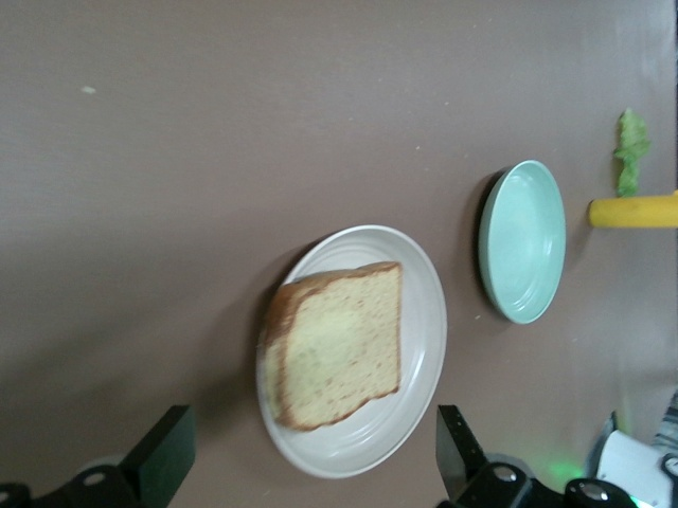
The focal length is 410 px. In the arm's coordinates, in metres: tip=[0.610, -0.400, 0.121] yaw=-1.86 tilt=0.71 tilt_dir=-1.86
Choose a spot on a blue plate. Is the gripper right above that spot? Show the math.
Blue plate: at (521, 240)
Spot straight below the gripper: (194, 343)
Offset right in the picture: about 0.428 m
Offset up in the picture: about 0.048 m
Picture right, in the arm's axes = (cos(yaw), sin(yaw)) = (cos(-1.86), sin(-1.86)) = (-0.285, -0.958)
Picture up, in the arm's axes = (-sin(yaw), cos(yaw)) = (0.958, -0.285)
Move = offset right * picture right + offset up * picture up = 0.428 * (-0.285, -0.958) + 0.048 * (0.958, -0.285) = (-0.076, -0.424) m
New position = tip + move = (0.610, -0.400) + (-0.076, -0.424) = (0.534, -0.824) m
Length of the move = sqrt((-0.076)^2 + (-0.424)^2) = 0.431 m
Lined up (within 0.02 m)? 0.431 >= 0.02, so no
